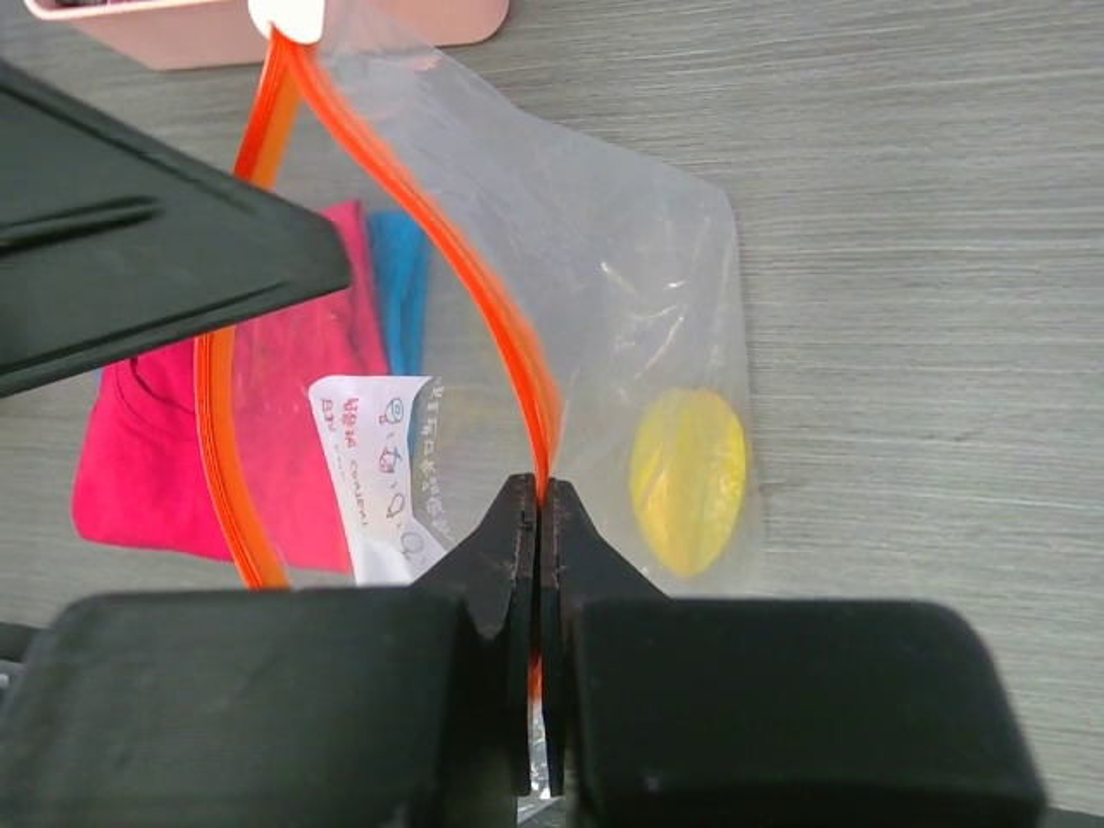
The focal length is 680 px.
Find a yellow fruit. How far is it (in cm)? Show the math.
Pixel: (687, 473)
Edge pixels: (688, 390), (688, 577)
Span in the image = 577 - 390 = 187 px
Real span ≈ 10.5 cm
Depth = focal length · real span / span in the image = 680 · 10.5 / 187 = 38.2 cm
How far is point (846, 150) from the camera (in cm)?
37.3
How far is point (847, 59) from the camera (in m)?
0.375
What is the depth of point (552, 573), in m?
0.090
